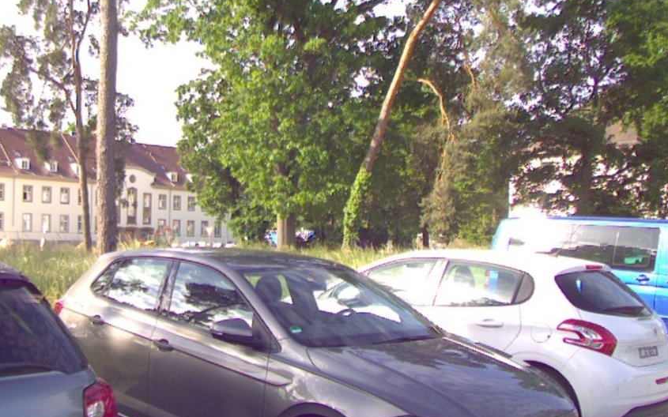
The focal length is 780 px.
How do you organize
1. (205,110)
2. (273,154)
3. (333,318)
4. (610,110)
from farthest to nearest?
(205,110)
(610,110)
(273,154)
(333,318)

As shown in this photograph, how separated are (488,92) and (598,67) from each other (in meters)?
12.9

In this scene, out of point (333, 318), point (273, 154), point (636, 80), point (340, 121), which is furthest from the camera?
point (636, 80)

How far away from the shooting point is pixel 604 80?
52.7 m

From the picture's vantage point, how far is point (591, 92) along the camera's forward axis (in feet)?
173

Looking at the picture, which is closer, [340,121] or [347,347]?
[347,347]

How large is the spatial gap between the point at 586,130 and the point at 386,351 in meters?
47.9

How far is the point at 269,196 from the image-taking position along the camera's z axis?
46.5 m

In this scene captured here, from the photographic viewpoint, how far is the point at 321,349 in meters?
4.27

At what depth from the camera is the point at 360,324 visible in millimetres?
4919

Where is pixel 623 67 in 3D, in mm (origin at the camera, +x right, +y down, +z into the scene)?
(16373, -7800, 50660)

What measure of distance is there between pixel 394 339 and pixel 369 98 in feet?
146

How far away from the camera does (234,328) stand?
4414 mm

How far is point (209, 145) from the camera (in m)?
69.9

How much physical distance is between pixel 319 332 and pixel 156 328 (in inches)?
48.5

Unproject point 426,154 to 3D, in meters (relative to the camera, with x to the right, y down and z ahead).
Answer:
(4.48, -2.60, 42.07)

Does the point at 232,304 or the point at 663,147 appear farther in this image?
the point at 663,147

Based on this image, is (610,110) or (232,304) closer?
(232,304)

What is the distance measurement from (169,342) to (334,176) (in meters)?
39.2

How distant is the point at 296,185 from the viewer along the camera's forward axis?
4306cm

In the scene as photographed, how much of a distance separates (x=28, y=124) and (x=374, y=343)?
49996 millimetres

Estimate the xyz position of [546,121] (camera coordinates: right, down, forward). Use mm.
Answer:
(11764, -4730, 48616)

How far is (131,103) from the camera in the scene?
170 ft
